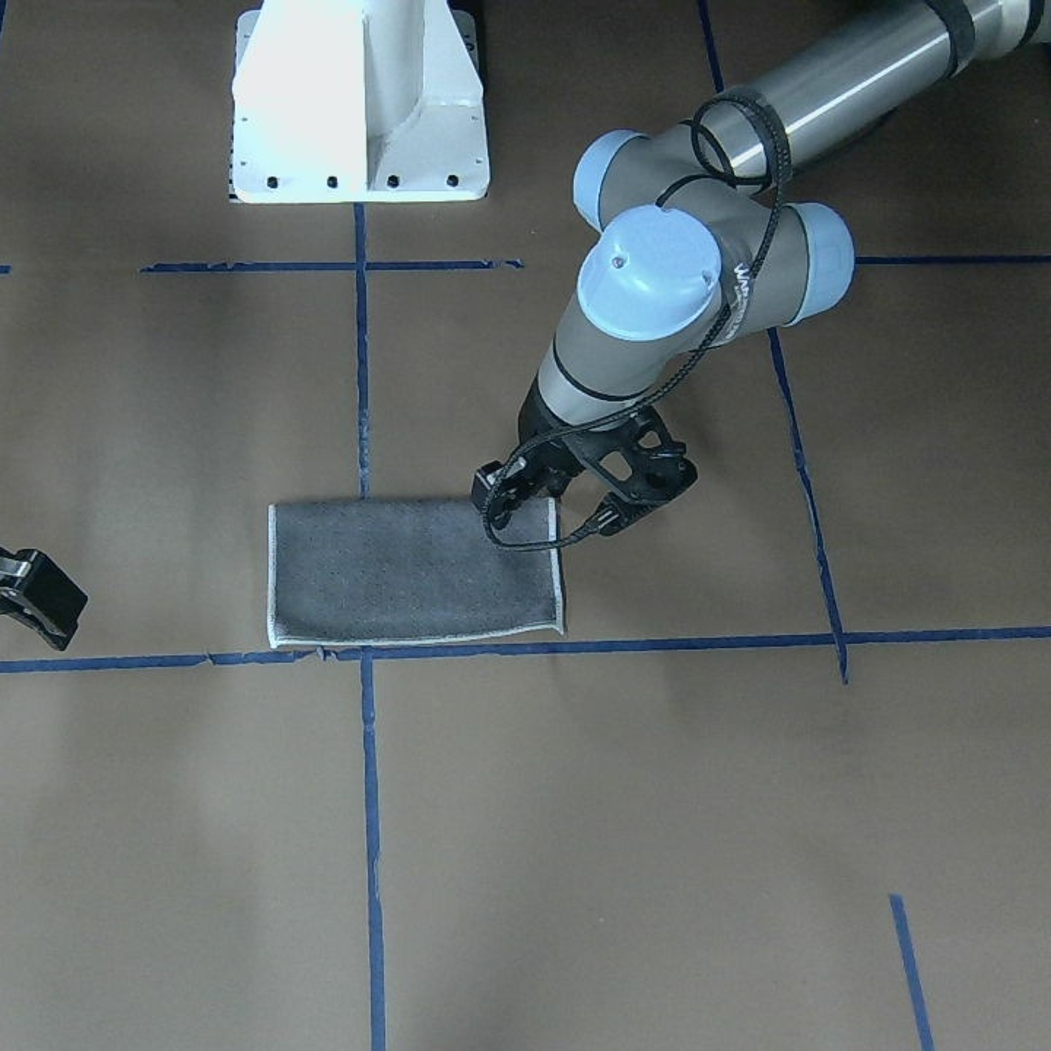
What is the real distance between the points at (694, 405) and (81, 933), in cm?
68.6
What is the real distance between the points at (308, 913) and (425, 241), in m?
0.637
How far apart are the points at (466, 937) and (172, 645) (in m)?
0.327
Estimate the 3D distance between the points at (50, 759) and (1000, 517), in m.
0.844
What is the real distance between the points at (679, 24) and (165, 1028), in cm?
113.2
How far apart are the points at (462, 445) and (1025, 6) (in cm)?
54.6
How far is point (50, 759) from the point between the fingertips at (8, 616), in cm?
17.2
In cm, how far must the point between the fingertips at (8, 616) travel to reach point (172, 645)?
18.0
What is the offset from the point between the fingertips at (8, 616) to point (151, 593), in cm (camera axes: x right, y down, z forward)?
4.4, -0.5, 18.0
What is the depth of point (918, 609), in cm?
87.5
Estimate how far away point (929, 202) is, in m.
1.065
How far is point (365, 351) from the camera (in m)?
0.958
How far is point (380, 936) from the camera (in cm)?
74.9
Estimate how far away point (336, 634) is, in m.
0.834
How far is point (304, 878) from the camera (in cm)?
75.9
